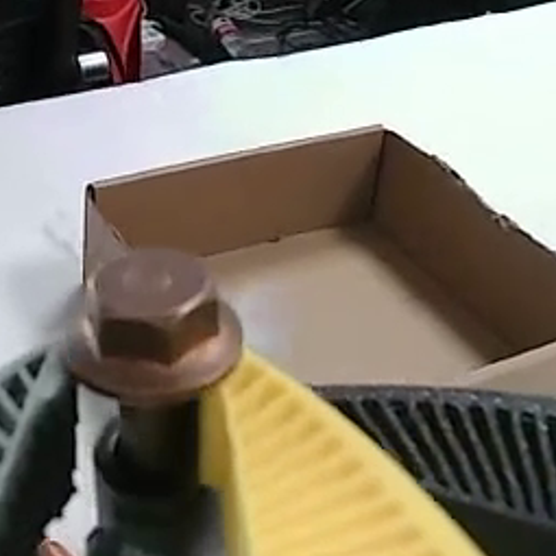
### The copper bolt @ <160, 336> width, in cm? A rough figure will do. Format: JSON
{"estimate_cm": 2}

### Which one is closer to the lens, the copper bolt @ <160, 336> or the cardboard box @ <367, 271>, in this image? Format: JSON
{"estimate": "copper bolt"}

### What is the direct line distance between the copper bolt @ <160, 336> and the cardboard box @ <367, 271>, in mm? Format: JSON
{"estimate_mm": 330}

